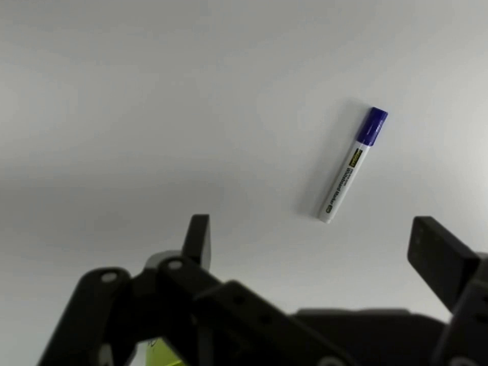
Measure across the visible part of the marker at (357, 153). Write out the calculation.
True size: about 13.1 cm
Endpoints: (324, 221), (380, 109)
Apparent size = sqrt((380 - 324)^2 + (221 - 109)^2) = 125 px
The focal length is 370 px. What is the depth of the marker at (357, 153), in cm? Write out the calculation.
Distance = focal length * true size / apparent size = 370 * 13.1 / 125 = 38.8 cm
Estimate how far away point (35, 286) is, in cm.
38.9
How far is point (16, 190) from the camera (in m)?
0.350
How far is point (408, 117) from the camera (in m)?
0.396
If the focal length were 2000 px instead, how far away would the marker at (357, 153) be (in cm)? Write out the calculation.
Distance = focal length * true size / apparent size = 2000 * 13.1 / 125 = 209.6 cm
